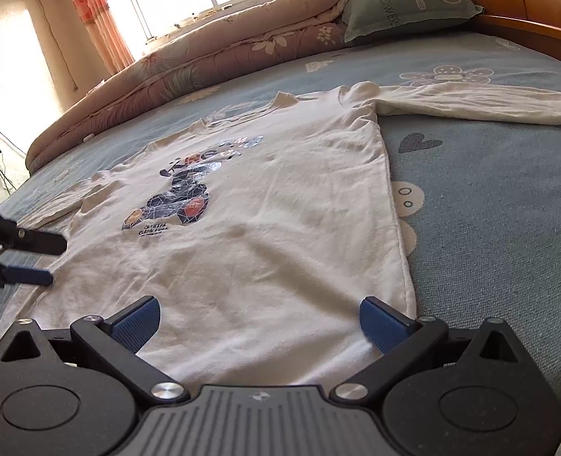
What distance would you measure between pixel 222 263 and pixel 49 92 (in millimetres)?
2785

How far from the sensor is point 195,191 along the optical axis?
319mm

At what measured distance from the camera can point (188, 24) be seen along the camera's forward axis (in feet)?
7.28

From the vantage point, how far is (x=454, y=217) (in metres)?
0.18

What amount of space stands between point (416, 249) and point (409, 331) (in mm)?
90

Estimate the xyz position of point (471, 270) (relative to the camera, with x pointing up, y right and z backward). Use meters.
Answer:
(-0.023, 0.104, -0.146)

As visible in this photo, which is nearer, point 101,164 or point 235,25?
point 101,164

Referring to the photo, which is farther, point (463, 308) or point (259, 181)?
point (259, 181)

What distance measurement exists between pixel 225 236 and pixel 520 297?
0.661 feet

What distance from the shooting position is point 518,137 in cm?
21.2

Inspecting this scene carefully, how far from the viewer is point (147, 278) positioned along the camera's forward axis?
0.22 metres

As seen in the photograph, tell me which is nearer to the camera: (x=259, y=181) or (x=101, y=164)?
(x=259, y=181)

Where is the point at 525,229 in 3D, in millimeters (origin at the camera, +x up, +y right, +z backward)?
(-1, 149, -146)

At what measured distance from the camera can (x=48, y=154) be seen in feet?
3.98

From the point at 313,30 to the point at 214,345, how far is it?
100.4cm

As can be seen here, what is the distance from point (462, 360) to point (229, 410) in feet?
0.19

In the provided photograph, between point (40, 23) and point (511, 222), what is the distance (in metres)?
3.31

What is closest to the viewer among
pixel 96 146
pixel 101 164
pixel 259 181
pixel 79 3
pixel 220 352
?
pixel 220 352

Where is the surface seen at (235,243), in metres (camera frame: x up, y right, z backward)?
(-0.012, -0.033, -0.225)

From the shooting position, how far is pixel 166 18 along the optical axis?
2232 millimetres

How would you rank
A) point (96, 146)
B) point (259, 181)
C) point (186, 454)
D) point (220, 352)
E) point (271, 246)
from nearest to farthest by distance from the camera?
1. point (186, 454)
2. point (220, 352)
3. point (271, 246)
4. point (259, 181)
5. point (96, 146)

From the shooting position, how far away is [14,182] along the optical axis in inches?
61.08

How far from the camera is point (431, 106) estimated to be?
0.929ft
